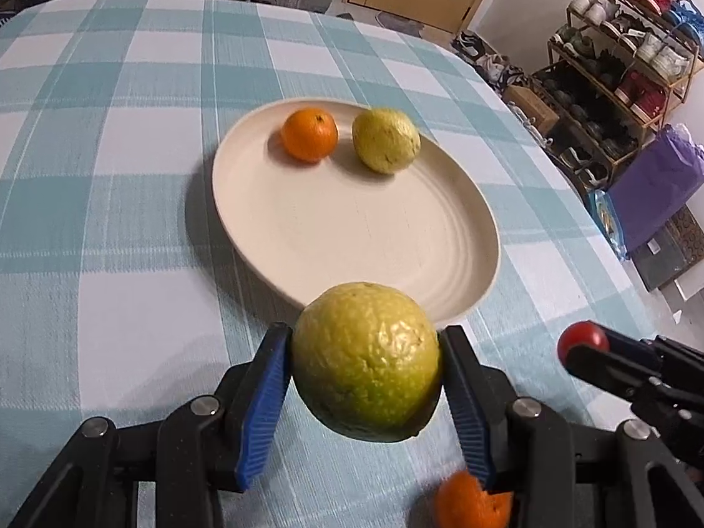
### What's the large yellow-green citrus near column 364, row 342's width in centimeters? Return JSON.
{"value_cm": 4.2}

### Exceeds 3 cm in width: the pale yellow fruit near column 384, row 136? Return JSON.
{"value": true}

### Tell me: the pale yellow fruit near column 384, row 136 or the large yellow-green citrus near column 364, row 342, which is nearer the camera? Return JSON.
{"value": "large yellow-green citrus"}

